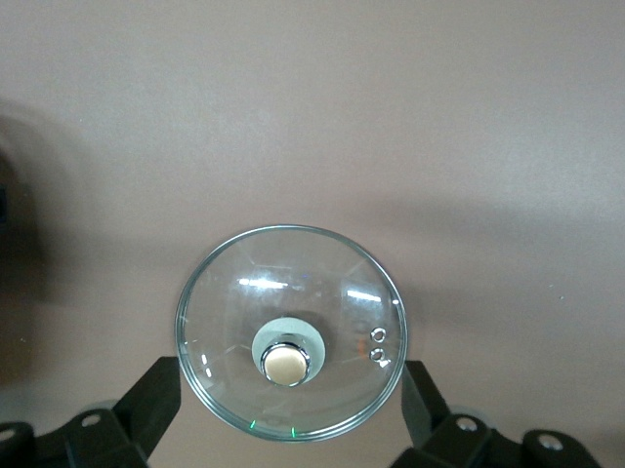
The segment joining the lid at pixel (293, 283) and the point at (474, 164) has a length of 21.1 centimeters.
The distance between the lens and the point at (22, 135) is 36.7 centimeters.
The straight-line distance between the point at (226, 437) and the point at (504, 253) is 36.0 centimeters.
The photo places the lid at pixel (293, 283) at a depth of 38.4 centimeters.
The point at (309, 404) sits 41.0 centimeters from the camera.
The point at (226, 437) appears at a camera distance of 42.4 centimeters.
